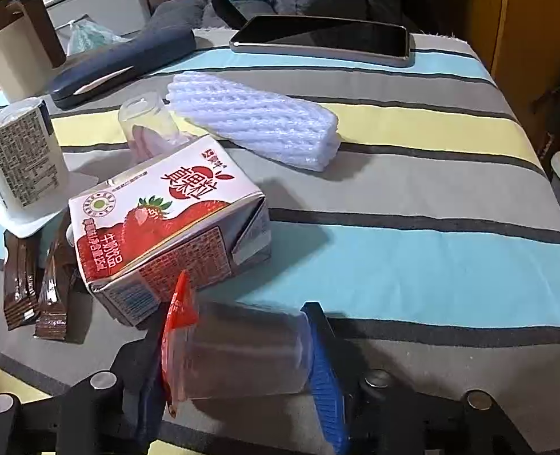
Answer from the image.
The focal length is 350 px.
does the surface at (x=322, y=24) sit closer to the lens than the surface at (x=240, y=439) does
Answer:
no
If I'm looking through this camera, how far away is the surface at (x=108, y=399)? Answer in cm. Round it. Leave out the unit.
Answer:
6
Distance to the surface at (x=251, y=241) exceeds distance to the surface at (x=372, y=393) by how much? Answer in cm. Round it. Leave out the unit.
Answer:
6
